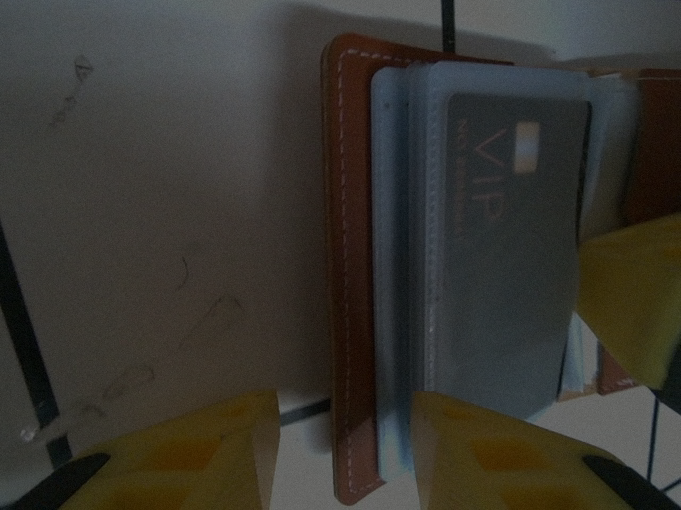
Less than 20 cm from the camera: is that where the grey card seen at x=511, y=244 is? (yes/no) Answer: Yes.
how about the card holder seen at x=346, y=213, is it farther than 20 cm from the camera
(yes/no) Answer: No.
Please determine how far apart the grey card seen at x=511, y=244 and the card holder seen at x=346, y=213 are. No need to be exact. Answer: About 4 cm.
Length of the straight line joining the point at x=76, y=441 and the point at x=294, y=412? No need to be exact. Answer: About 5 cm.
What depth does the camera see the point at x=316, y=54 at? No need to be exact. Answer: Roughly 9 cm from the viewpoint.
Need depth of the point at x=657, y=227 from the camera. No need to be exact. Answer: It's about 12 cm away.
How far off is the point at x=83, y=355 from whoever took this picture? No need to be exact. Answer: That's 8 cm.
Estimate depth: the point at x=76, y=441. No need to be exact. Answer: Looks like 9 cm.
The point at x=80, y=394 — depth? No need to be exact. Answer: About 8 cm from the camera.
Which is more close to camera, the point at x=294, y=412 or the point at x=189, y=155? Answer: I'd say the point at x=189, y=155.
